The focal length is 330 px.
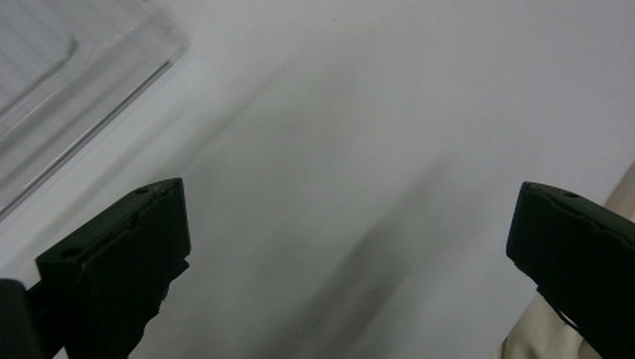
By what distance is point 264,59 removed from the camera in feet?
0.50

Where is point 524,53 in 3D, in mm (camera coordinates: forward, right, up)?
(160, 103, 63)

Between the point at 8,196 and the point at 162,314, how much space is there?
8.1cm

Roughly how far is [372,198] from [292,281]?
0.05 m

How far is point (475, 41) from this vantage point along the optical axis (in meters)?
0.16

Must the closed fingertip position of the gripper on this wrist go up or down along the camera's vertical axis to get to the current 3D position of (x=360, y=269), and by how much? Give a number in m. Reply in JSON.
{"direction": "down", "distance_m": 0.031}

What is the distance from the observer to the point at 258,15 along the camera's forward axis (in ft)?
0.51

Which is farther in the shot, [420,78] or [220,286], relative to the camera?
[420,78]

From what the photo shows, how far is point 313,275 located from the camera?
0.447 ft

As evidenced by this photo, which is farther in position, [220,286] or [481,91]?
[481,91]

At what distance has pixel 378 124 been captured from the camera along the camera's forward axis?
0.491 feet

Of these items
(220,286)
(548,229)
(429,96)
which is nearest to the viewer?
(548,229)

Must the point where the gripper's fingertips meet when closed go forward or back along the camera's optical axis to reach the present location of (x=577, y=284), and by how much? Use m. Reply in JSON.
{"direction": "back", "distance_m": 0.044}

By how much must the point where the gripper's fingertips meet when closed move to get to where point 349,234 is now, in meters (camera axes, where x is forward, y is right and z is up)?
(0.026, 0.004, -0.016)

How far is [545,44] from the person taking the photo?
0.16 meters

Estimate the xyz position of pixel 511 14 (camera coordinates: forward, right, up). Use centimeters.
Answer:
(16.4, 9.9, 8.4)

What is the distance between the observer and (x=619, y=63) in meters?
0.16

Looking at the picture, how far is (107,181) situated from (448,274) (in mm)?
152

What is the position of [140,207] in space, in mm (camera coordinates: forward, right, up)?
(71, -39, -6)

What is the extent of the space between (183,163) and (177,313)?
2.44 inches

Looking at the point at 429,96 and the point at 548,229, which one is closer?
the point at 548,229

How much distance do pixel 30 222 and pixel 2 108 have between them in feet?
0.17

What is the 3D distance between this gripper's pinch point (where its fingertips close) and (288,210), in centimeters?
3.5

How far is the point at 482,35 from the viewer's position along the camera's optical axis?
16.1 cm

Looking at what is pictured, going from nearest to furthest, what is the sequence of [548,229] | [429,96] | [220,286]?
[548,229] → [220,286] → [429,96]

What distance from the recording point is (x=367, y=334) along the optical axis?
133 millimetres

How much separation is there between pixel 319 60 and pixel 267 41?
0.087 feet
